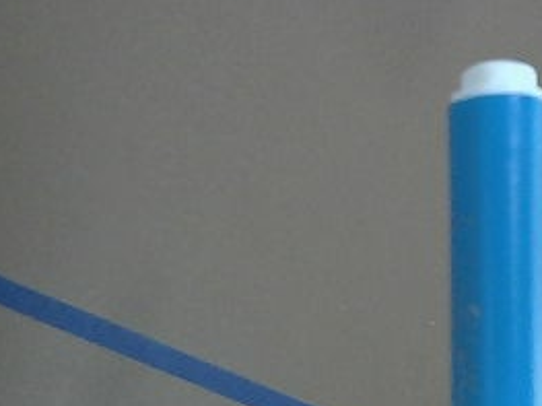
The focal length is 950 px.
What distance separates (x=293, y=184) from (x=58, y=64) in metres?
0.092

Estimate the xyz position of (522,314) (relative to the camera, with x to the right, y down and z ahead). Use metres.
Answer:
(0.035, 0.015, 0.128)

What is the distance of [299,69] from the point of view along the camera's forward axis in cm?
35.7

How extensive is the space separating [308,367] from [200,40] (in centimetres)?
13.2

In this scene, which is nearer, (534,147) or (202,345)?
(534,147)

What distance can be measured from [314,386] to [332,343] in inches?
0.76

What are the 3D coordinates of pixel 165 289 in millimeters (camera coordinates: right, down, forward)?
(-39, 33, 366)

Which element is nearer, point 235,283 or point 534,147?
point 534,147

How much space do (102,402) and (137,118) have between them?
109 mm

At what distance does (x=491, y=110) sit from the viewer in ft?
0.423

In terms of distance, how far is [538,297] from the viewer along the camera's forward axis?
0.129 meters

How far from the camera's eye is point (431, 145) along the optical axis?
368 millimetres

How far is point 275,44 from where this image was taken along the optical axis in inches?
13.97

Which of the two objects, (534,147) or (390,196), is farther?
(390,196)

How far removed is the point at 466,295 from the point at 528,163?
2.0 centimetres

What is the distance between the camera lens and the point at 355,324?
1.239 ft

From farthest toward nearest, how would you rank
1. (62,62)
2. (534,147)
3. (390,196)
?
(390,196) → (62,62) → (534,147)

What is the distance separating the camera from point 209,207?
1.189 feet

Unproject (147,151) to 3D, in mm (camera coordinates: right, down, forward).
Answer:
(-44, -18, 356)

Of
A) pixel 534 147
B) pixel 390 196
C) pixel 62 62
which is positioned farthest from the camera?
pixel 390 196

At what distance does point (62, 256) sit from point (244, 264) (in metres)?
0.065

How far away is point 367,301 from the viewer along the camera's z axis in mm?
376

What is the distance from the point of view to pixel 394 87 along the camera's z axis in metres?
0.362
